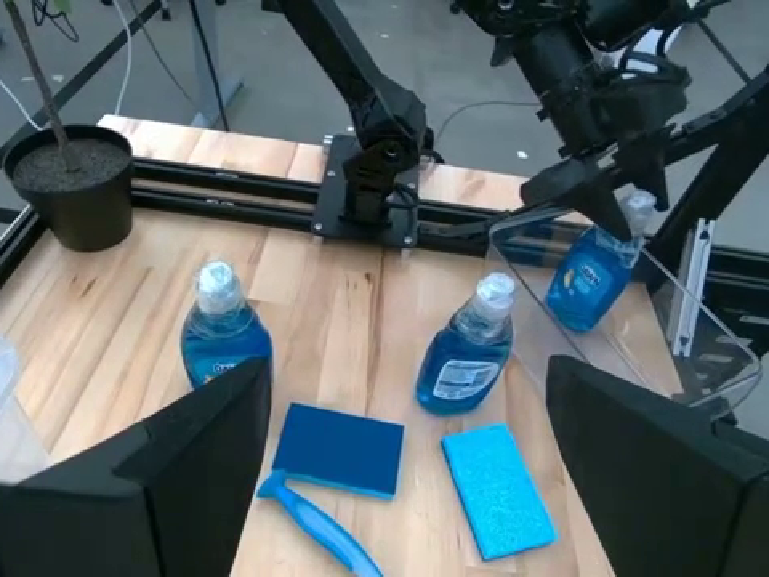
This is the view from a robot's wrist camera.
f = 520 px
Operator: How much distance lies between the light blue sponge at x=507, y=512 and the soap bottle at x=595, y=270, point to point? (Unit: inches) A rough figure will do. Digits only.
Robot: 10
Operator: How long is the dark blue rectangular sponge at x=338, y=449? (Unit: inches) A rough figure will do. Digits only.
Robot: 4
